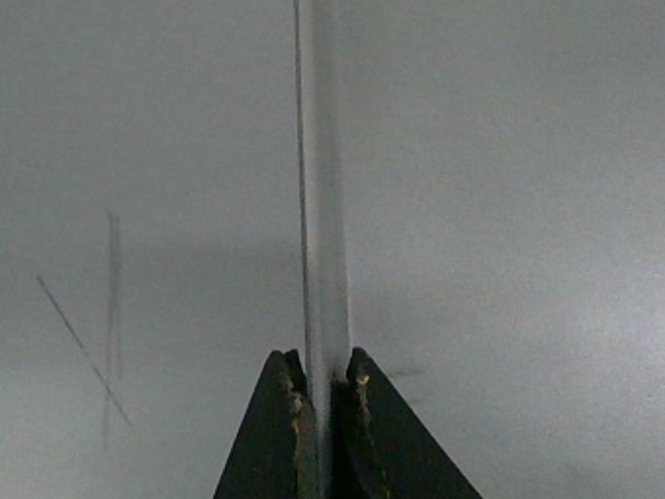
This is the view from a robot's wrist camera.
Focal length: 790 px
Query: Is the point at (315,204) farther from the camera than the point at (401,447), or is it the other way around?
Result: The point at (315,204).
Query: Find the depth of the point at (466,355).
Result: 111 millimetres.
Query: Let me know the depth of the point at (615,179).
Result: 124 millimetres.
Query: Please estimate how far the point at (356,198) lies from the point at (401,447).
Result: 39 millimetres.
Query: Depth of the point at (570,137) from the viewer?
Result: 122 millimetres.
Query: Figure out whether the point at (396,462) or the point at (356,198) is nearer the camera.
Result: The point at (396,462).
